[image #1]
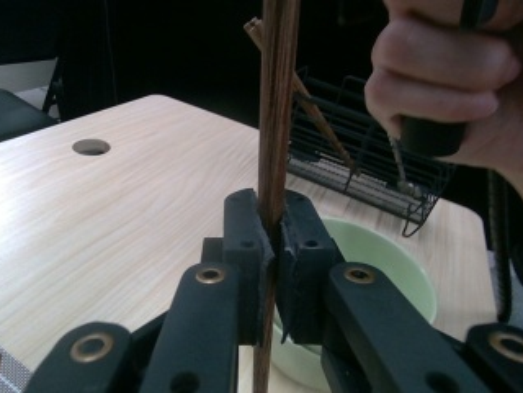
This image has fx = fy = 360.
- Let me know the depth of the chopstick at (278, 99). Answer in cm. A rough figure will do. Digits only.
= 8
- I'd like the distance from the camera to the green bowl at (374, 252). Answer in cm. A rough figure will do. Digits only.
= 29
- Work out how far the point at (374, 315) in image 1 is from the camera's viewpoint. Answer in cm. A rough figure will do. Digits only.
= 6
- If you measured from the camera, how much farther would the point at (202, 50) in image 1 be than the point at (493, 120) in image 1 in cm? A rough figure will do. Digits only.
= 108
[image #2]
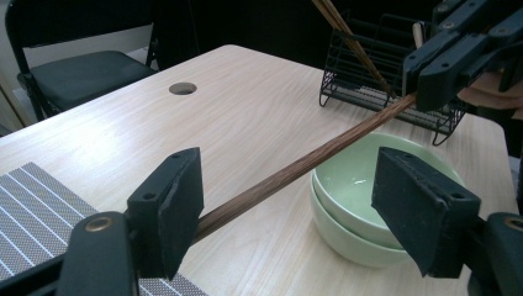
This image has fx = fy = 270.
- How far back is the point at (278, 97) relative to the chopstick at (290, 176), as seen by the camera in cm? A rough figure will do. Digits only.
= 38
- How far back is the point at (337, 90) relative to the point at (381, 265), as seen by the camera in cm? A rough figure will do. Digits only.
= 27
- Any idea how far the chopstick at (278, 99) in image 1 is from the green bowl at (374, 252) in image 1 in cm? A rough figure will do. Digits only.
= 24
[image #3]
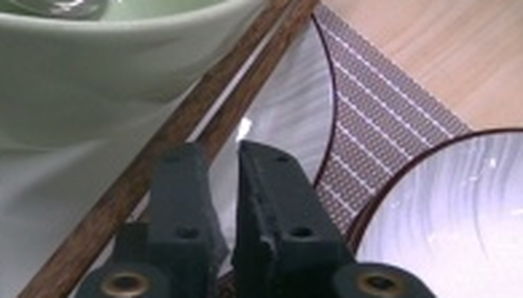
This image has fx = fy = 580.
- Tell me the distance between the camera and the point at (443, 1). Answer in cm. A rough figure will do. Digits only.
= 29
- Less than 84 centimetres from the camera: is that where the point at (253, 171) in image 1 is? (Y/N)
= Y.
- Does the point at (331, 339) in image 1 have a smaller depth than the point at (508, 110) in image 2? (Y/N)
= Y.
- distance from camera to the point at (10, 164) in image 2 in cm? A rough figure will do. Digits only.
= 32
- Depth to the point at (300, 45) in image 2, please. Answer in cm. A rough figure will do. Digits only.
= 115
